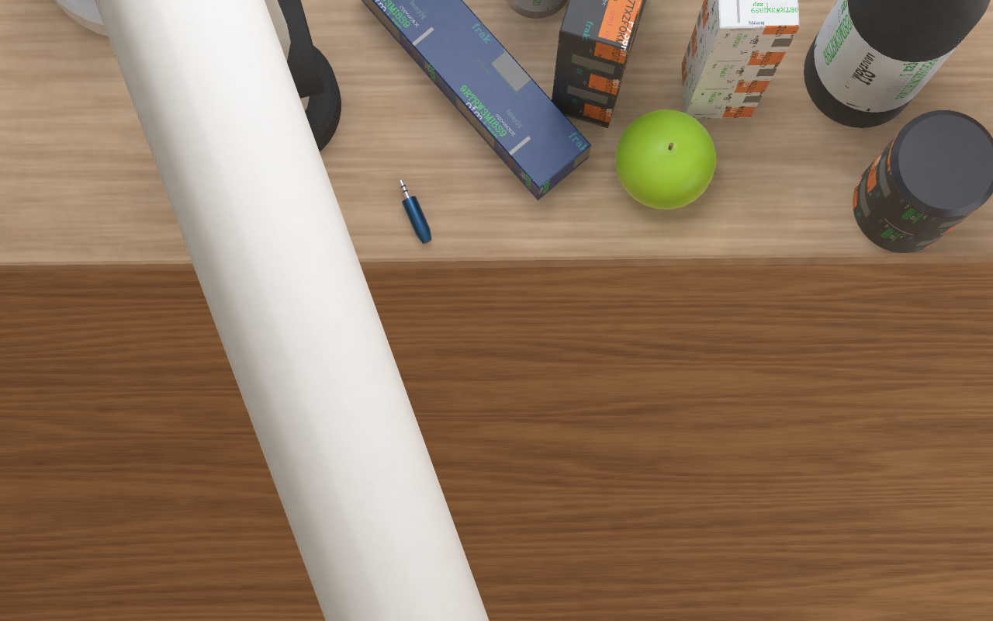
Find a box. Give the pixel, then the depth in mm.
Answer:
[735, 55], 1046 mm

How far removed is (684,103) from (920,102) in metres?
0.160

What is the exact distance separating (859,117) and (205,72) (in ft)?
2.314

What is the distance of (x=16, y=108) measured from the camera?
1188 mm

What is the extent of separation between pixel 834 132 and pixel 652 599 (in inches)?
37.35

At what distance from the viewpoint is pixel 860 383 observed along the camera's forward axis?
81.04 inches

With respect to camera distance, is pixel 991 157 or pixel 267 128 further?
pixel 991 157

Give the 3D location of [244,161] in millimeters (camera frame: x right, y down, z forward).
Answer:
(-77, -46, 542)

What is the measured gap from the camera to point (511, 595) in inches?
79.56

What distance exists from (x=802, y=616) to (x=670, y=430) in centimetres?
25.8

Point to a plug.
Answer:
[416, 215]

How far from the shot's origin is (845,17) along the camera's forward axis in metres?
1.051

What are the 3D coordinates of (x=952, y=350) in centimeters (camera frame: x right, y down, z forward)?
(53.1, 4.7, 206.4)

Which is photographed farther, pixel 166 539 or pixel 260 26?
pixel 166 539

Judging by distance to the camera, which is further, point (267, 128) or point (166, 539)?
point (166, 539)

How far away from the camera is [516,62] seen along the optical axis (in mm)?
1155

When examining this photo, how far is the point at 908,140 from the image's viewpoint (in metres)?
1.059

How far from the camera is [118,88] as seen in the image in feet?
3.905

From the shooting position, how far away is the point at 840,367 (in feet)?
6.763
